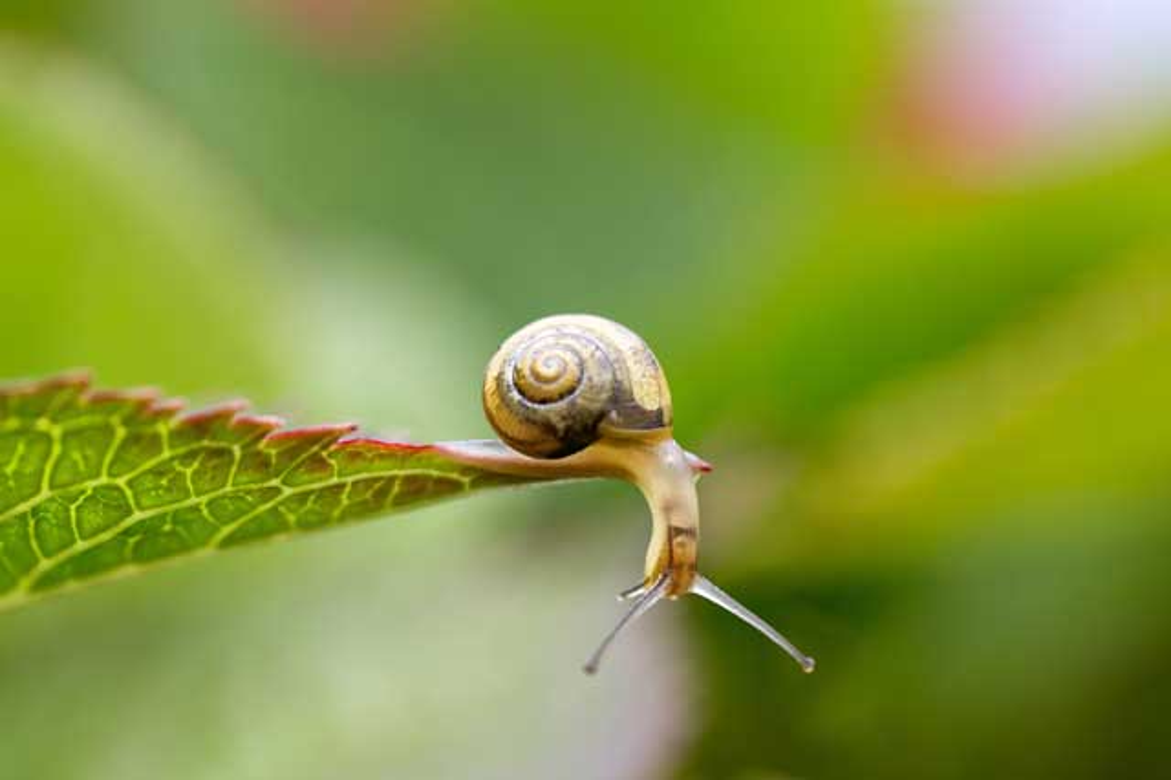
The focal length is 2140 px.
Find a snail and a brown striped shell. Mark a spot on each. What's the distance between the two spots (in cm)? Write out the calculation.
Snail: at (602, 436), depth: about 12.9 cm
Brown striped shell: at (573, 385), depth: about 12.7 cm
Gap across the image: about 0.4 cm
Depth gap = 12.9 - 12.7 = 0.2 cm
Total distance = sqrt(gap across the image^2 + depth gap^2) = sqrt(0.4^2 + 0.2^2) = 0.4 cm
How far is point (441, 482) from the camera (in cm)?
10.8
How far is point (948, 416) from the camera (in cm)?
14.2
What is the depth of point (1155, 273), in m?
0.138
